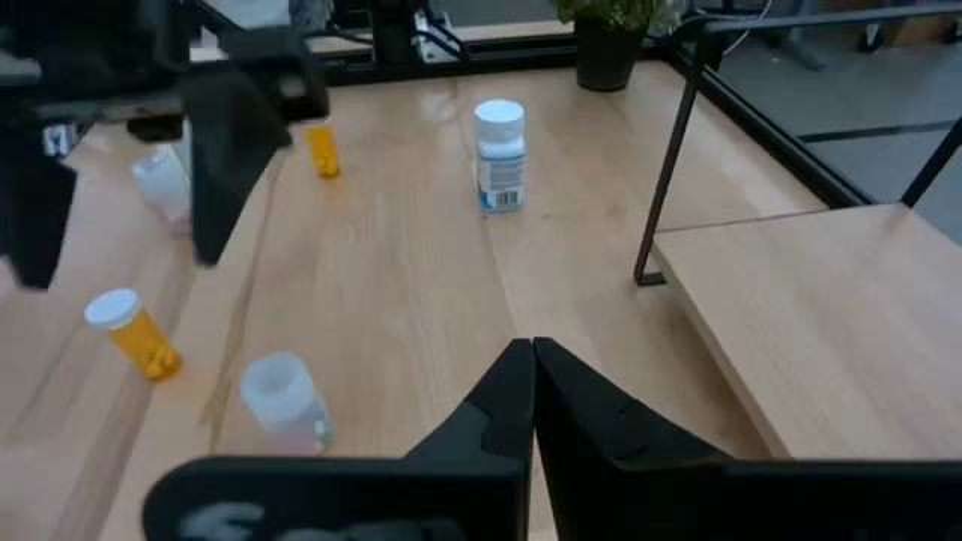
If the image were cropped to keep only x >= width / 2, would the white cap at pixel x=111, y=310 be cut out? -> yes
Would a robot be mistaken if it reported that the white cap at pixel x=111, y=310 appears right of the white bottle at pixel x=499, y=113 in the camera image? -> yes
